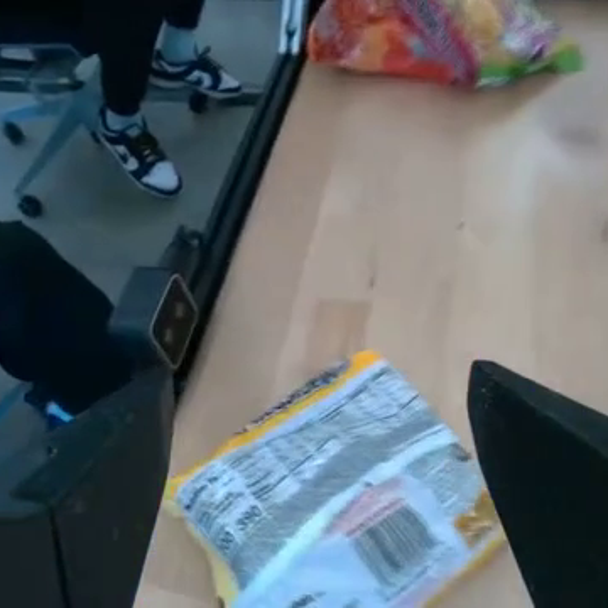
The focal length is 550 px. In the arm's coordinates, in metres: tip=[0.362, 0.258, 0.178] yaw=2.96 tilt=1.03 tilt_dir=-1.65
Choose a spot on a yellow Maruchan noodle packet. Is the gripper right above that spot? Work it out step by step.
Yellow Maruchan noodle packet: at (335, 507)
Spot straight below the gripper: (351, 560)
Offset right in the picture ≈ -0.005 m
Offset up in the picture ≈ 0.020 m
Picture right, in the arm's axes = (cos(yaw), sin(yaw)) = (cos(2.96), sin(2.96)) = (-0.984, 0.181)
Picture up, in the arm's axes = (-sin(yaw), cos(yaw)) = (-0.181, -0.984)
Move = offset right × picture right + offset up × picture up = -0.005 × (-0.984, 0.181) + 0.020 × (-0.181, -0.984) = (0.001, -0.021) m
Target = tip + move = (0.362, 0.258) + (0.001, -0.021) = (0.363, 0.237) m
Distance to move = √(0.001² + (-0.021)²) = 0.021 m
Lined up (within 0.02 m)? 0.021 ≥ 0.02, so no
